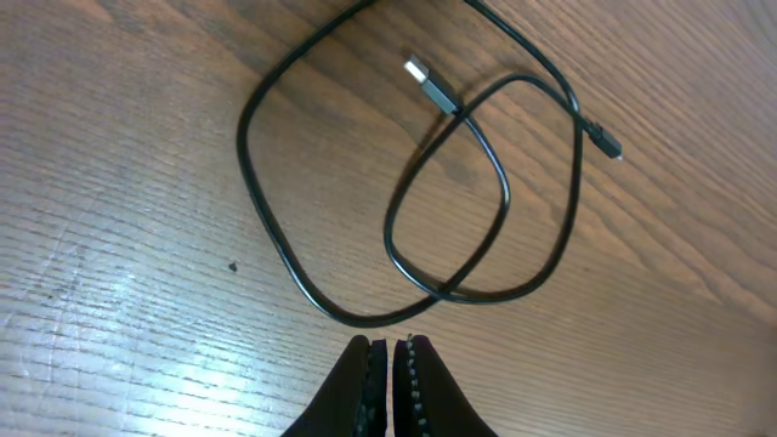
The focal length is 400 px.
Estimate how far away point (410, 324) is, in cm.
22.2
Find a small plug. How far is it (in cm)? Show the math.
Location: (435, 86)
Endpoints: (408, 60), (456, 108)
Apparent size = √((456 - 408)² + (108 - 60)²) = 68 px
True size ≈ 3.4 cm
Depth = focal length × true size / apparent size = 400 × 3.4 / 68 = 20.0 cm
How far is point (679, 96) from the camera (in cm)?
27.2
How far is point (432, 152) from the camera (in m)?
0.207
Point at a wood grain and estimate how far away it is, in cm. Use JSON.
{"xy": [165, 345], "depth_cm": 17.8}
